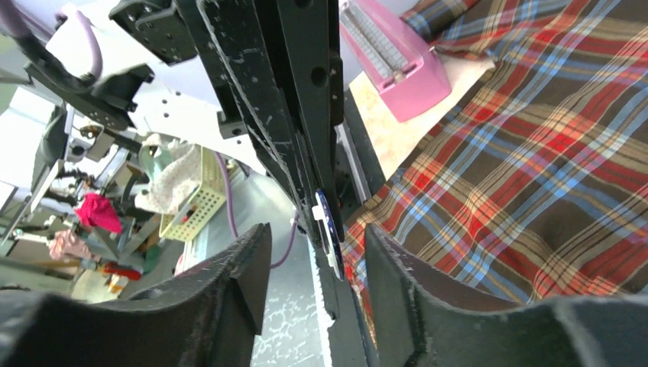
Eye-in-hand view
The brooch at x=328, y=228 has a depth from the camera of 14 cm.
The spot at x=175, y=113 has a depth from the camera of 44 cm.
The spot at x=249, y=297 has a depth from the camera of 9 cm.
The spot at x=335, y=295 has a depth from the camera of 46 cm.
